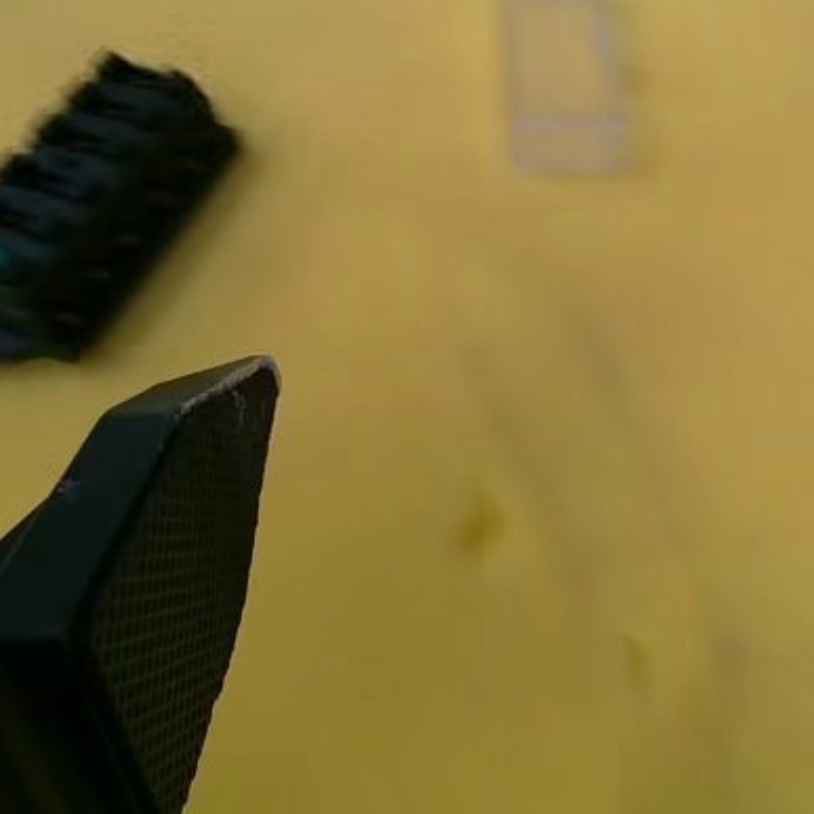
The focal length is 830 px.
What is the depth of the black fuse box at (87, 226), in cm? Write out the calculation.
Physical size ≈ 4.6 cm
Endpoints: (15, 156), (140, 279)
Size in the image = √((140 − 15)² + (279 − 156)²) = 175 px
Distance from the camera = focal length × physical size ÷ size in the image = 830 × 4.6 ÷ 175 = 21.8 cm
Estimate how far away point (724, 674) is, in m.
0.17
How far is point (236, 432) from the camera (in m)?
0.09
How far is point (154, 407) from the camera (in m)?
0.08
